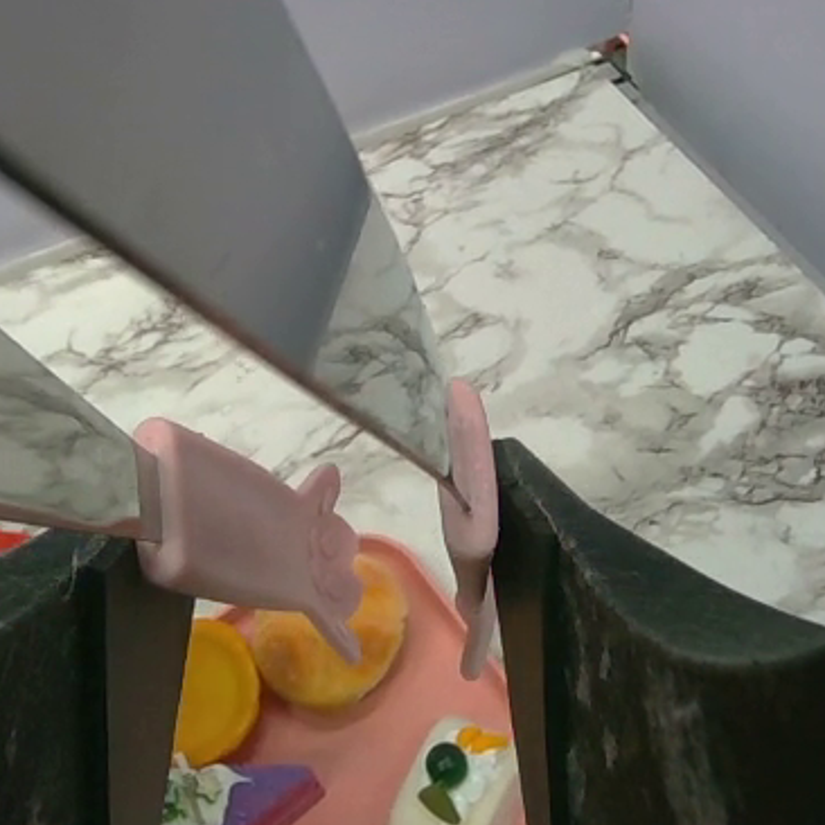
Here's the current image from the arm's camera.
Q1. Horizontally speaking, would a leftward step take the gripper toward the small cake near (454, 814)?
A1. No

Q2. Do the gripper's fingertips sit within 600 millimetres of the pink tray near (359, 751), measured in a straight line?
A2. Yes

